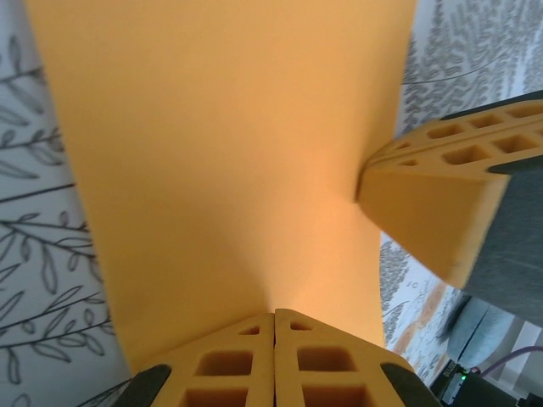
Query: How much more remote from the camera is the spot at (446, 134) than the spot at (280, 54)? Answer in metres. Use a full sentence.
Result: The spot at (446, 134) is more remote from the camera than the spot at (280, 54) by 0.041 m.
Query: How much more remote from the camera is the spot at (238, 320) than the spot at (14, 62)? Answer in metres. Use a full sentence.
Result: The spot at (238, 320) is more remote from the camera than the spot at (14, 62) by 0.048 m.
Query: How much more remote from the camera is the spot at (389, 303) than the spot at (282, 188)? Answer in metres. Use a full sentence.
Result: The spot at (389, 303) is more remote from the camera than the spot at (282, 188) by 0.086 m.
Query: Could you estimate how far the spot at (189, 251) is from the camera? Answer in metres. Use a full sentence.
Result: In camera coordinates, the spot at (189, 251) has a depth of 0.071 m.
Query: In three-dimensional space, how far apart are the spot at (282, 188) and the spot at (238, 320)? Answer in metres. Use a full sentence.
Result: The spot at (282, 188) and the spot at (238, 320) are 0.037 m apart.
